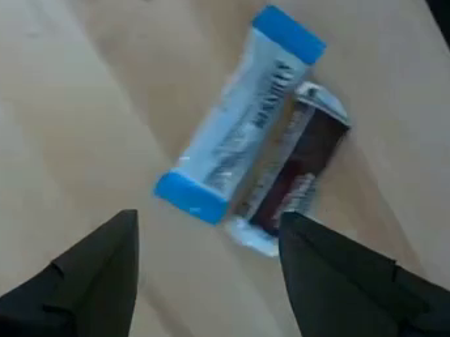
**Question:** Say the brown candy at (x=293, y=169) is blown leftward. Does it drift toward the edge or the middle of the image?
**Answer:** the middle

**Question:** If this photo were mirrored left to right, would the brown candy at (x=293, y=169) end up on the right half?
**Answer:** no

